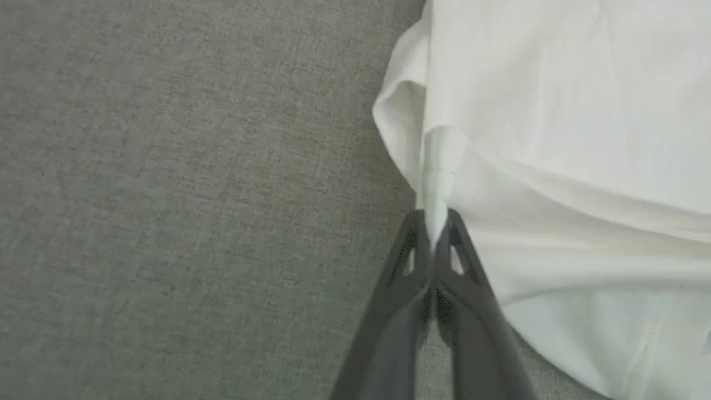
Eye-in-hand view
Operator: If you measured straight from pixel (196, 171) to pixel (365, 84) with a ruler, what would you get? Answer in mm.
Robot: 75
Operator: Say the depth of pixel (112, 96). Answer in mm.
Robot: 162
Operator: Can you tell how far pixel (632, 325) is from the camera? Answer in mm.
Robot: 157
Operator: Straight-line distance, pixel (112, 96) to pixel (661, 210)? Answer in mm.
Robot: 225
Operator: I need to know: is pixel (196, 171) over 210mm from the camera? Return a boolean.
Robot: false
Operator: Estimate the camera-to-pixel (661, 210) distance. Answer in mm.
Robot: 164
